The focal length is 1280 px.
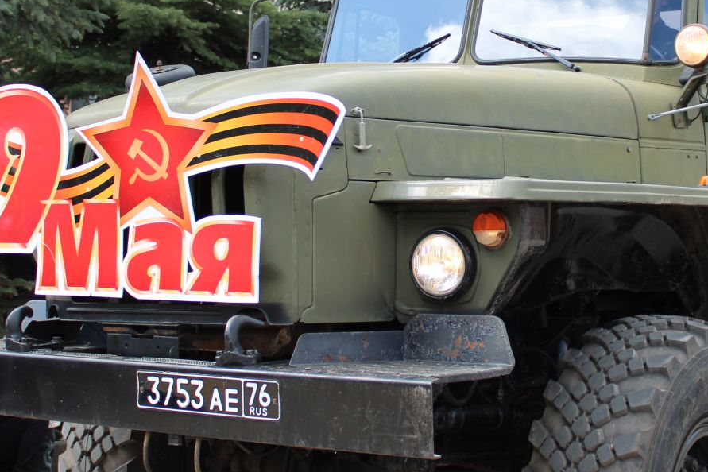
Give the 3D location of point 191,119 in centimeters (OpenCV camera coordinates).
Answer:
(-50, -36, 398)

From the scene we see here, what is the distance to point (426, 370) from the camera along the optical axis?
369 cm

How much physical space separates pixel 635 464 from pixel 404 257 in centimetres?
97

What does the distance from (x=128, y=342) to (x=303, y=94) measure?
1142mm

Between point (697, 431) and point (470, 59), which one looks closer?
point (697, 431)

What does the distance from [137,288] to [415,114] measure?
1064 millimetres

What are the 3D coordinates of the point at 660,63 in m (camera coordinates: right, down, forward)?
(1.26, -0.71, 5.17)

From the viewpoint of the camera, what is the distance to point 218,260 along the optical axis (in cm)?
393

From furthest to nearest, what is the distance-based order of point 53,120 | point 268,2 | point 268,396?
point 268,2
point 53,120
point 268,396

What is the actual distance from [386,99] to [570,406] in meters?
1.15

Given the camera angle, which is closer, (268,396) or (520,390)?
(268,396)

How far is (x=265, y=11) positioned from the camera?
1258 cm

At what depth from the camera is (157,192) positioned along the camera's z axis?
4.06m

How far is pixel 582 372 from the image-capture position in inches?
164

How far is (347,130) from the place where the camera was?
4.04 m

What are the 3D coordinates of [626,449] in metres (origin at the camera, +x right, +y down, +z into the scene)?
(0.85, 0.66, 3.97)

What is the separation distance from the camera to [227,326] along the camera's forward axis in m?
3.89

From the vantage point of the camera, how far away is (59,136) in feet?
14.2

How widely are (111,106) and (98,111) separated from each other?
0.16 ft

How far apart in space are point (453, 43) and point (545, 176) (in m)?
1.06

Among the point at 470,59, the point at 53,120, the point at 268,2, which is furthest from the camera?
the point at 268,2

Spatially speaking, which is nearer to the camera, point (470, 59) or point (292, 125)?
point (292, 125)

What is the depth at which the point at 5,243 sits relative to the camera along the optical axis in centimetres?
447
